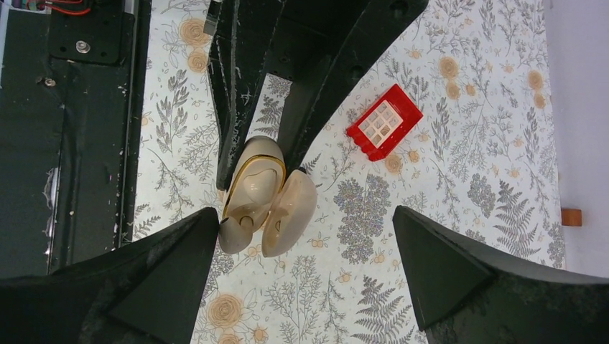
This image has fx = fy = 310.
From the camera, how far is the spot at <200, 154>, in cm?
~39.0 cm
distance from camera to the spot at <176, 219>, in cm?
~37.4 cm
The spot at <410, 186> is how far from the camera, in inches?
~18.7 in
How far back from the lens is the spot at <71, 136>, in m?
~0.348 m
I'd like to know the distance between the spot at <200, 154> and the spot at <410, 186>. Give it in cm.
~30.7 cm
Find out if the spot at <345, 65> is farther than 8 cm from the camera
Yep
